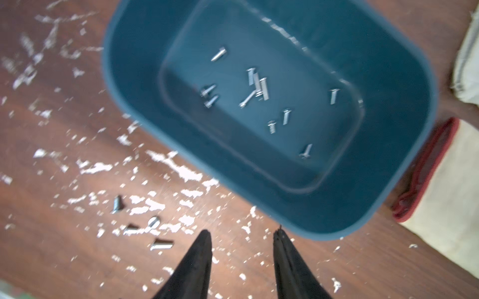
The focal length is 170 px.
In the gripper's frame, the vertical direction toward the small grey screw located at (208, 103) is up.
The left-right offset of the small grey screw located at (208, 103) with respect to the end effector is 3.7 cm left.
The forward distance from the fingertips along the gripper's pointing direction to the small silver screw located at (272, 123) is 11.8 cm.
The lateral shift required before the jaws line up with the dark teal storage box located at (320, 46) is 8.2 cm right.
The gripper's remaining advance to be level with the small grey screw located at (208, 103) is 12.2 cm.
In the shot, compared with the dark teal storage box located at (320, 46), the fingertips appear lower.
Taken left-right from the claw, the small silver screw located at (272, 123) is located 3.4 cm right.
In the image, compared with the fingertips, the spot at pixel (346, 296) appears lower.
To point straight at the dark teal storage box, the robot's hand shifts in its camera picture up.
